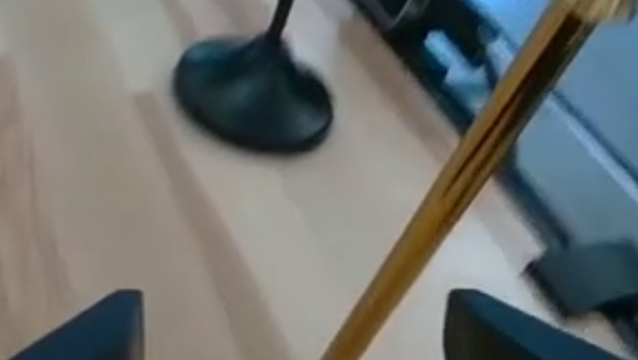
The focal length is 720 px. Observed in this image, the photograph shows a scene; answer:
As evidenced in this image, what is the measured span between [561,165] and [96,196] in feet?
6.289

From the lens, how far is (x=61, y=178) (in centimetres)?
24.5

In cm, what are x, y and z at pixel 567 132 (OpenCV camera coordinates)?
(70.2, -13.4, 215.6)

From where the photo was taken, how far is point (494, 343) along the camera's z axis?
0.304ft

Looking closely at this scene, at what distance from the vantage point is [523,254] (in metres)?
0.298

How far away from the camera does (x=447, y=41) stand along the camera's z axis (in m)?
0.364

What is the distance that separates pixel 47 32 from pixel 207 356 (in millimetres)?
169

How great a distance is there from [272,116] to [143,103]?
0.053m

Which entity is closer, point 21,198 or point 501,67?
point 21,198

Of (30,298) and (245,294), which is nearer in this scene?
(30,298)

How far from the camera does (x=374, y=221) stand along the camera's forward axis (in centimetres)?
28.3

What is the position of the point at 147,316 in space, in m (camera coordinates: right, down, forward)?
(-0.053, 0.042, 0.217)

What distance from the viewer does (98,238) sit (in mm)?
232

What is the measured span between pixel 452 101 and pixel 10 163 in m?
0.209

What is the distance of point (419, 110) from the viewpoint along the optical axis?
1.146 feet

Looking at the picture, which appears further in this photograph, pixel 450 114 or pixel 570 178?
pixel 570 178

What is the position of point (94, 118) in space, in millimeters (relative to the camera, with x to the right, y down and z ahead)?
(-87, -24, 272)

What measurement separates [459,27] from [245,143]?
13.0cm

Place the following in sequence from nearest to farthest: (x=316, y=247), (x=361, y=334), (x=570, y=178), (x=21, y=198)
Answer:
(x=361, y=334) < (x=21, y=198) < (x=316, y=247) < (x=570, y=178)

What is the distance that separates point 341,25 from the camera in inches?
15.11

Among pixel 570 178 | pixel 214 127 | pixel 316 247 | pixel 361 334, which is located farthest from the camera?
pixel 570 178

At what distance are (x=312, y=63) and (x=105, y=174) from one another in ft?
0.433

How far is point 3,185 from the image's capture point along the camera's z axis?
234mm
